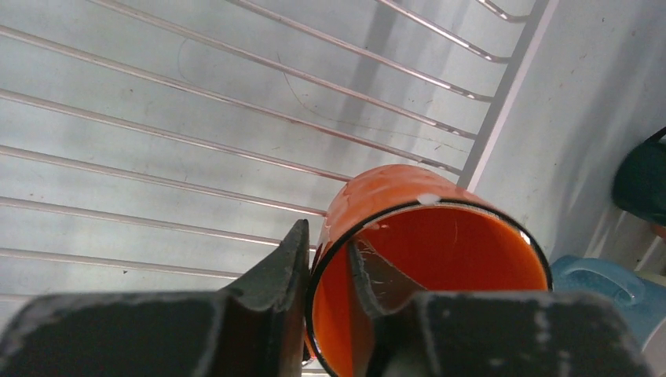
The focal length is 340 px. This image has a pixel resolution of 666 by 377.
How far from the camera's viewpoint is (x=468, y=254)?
0.540ft

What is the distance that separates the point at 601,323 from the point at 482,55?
26.1 cm

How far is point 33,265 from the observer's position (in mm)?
195

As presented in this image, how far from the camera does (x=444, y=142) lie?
0.871ft

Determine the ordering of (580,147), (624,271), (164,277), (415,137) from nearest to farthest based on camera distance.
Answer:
(164,277)
(415,137)
(624,271)
(580,147)

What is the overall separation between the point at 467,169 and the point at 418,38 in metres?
0.097

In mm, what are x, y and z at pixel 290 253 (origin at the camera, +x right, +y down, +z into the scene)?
(-14, 19, 103)

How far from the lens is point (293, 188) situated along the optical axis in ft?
0.769

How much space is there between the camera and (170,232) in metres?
0.215

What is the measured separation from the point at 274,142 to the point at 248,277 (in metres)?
0.145

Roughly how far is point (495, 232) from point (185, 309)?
0.480ft

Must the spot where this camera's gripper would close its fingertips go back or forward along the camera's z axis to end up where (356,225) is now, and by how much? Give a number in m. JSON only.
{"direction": "back", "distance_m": 0.036}

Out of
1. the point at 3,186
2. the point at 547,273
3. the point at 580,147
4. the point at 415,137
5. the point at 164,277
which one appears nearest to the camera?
the point at 547,273

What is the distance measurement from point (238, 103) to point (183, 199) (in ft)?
0.227

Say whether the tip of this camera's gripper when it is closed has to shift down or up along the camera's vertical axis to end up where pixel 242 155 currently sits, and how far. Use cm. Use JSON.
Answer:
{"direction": "up", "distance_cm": 4.0}

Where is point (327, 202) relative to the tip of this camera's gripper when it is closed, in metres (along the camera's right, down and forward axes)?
(-0.004, -0.009, 0.097)

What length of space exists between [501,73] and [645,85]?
0.182m

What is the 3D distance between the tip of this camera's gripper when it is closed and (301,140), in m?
0.093

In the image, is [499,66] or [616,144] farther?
[616,144]

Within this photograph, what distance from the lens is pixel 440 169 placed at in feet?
0.894

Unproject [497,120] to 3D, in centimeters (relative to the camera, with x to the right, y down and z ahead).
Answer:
(9.3, -4.0, 19.2)

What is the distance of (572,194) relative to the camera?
1.121 ft

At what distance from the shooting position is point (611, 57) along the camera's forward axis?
0.978ft

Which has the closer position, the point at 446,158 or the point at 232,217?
the point at 232,217

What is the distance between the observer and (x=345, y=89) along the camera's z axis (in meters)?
0.224

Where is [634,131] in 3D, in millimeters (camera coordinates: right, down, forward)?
(308, -60, 343)
